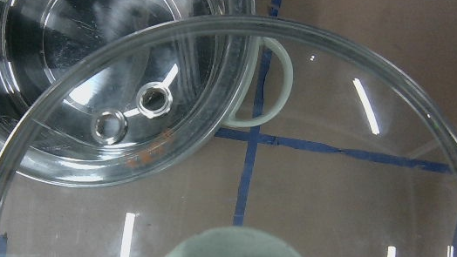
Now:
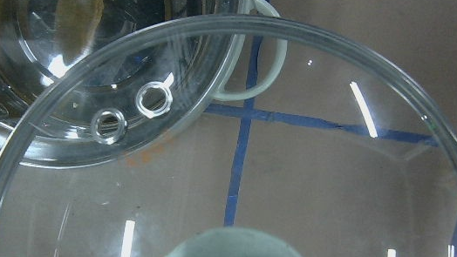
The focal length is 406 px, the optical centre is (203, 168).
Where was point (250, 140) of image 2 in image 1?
[256, 163]
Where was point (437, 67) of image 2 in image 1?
[432, 97]
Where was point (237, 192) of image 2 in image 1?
[244, 211]
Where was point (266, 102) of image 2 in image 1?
[271, 129]
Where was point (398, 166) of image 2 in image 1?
[396, 189]
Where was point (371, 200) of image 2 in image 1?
[371, 221]
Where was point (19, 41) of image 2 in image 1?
[44, 69]
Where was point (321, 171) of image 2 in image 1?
[323, 193]
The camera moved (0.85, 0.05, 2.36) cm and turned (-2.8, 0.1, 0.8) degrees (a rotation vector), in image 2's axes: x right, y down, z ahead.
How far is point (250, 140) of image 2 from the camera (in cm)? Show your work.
In image 1: (256, 163)
Lens distortion: small
Corrected for the turn = (256, 163) rotated by (2.8, -0.1, -0.8) degrees = (255, 142)
Shift in x = 255 - 250 = 5 px, too small to triangulate
Depth ≈ 40.0 cm
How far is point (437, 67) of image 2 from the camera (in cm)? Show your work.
In image 1: (432, 97)
Lens distortion: small
Corrected for the turn = (432, 97) rotated by (2.8, -0.1, -0.8) degrees = (432, 73)
Shift in y = 73 - 67 = 6 px, too small to triangulate
Depth ≈ 38.9 cm
